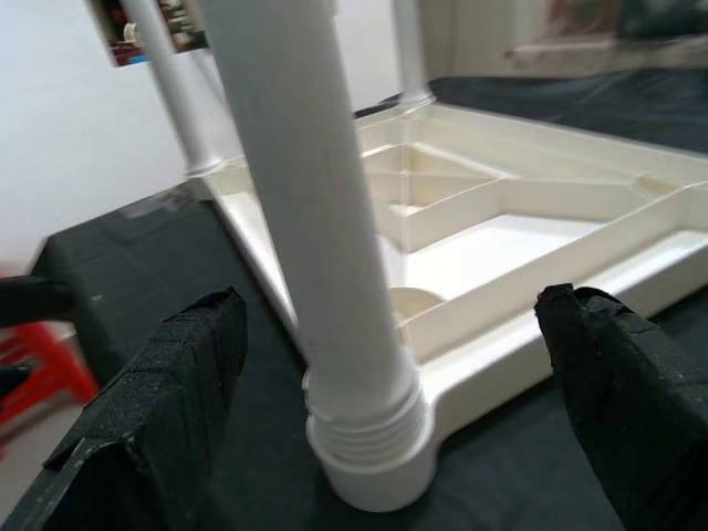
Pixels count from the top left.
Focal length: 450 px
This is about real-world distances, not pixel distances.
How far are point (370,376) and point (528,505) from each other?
Approx. 8 cm.

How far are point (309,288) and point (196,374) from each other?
Approx. 7 cm.

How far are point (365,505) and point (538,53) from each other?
Approx. 112 cm.

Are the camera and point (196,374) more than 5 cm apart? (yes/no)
Yes.

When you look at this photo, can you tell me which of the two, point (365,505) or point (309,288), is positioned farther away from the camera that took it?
Point (365,505).

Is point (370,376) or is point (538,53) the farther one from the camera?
Point (538,53).

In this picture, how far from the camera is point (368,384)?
Approx. 16 cm.

